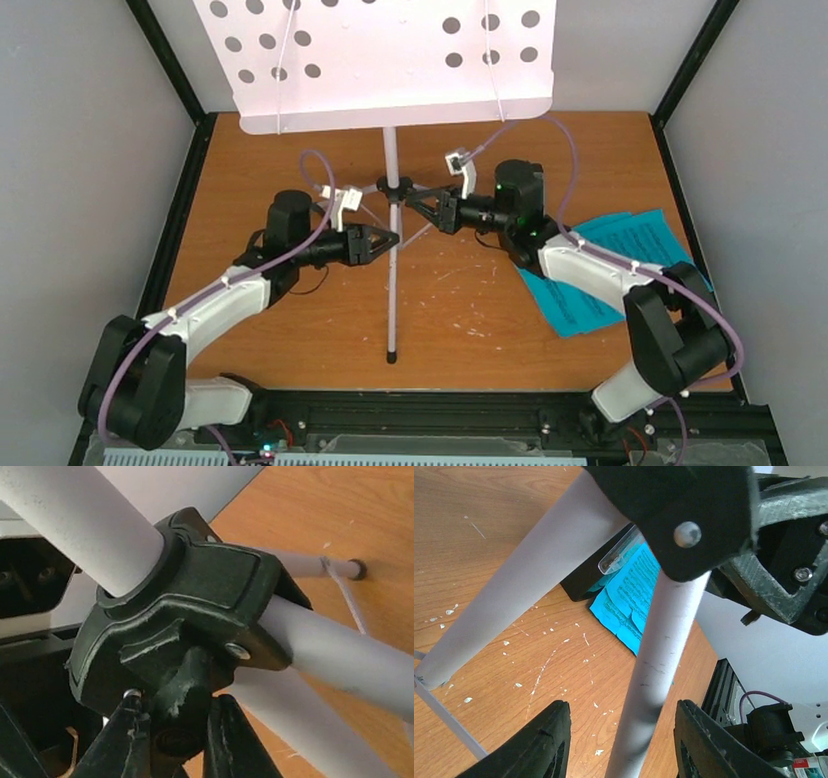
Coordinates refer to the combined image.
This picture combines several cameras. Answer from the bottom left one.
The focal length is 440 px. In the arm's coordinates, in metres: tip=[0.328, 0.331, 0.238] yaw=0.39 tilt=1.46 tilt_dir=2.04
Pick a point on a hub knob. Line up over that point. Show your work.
Hub knob: at (181, 702)
Going straight down, the gripper lands at: (179, 712)
Gap right in the image ≈ 0.007 m
Gap up in the image ≈ -0.006 m, after correcting for the viewing angle (in raw pixels, the point is above the landing spot)
Image right, in the arm's axes = (cos(yaw), sin(yaw)) = (cos(0.39), sin(0.39)) = (0.925, 0.380)
Image up, in the arm's axes = (-sin(yaw), cos(yaw)) = (-0.380, 0.925)
Move = gap right * image right + gap up * image up = 0.007 * (0.925, 0.380) + (-0.006) * (-0.380, 0.925) = (0.009, -0.003) m
New position = tip + move = (0.328, 0.331) + (0.009, -0.003) = (0.337, 0.328) m
Length of the move = sqrt(0.009^2 + (-0.003)^2) = 0.009 m
Lined up to begin with (within 0.02 m)? 0.009 < 0.02, so yes
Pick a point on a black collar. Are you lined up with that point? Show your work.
Black collar: at (174, 621)
Going straight down, the gripper lands at: (179, 712)
Gap right in the image ≈ 0.010 m
Gap up in the image ≈ 0.010 m
Image right, in the arm's axes = (cos(yaw), sin(yaw)) = (cos(0.39), sin(0.39)) = (0.925, 0.380)
Image up, in the arm's axes = (-sin(yaw), cos(yaw)) = (-0.380, 0.925)
Move = gap right * image right + gap up * image up = 0.010 * (0.925, 0.380) + 0.010 * (-0.380, 0.925) = (0.005, 0.013) m
New position = tip + move = (0.328, 0.331) + (0.005, 0.013) = (0.333, 0.344) m
Length of the move = sqrt(0.005^2 + 0.013^2) = 0.014 m
Lined up (within 0.02 m)? 0.014 < 0.02, so yes
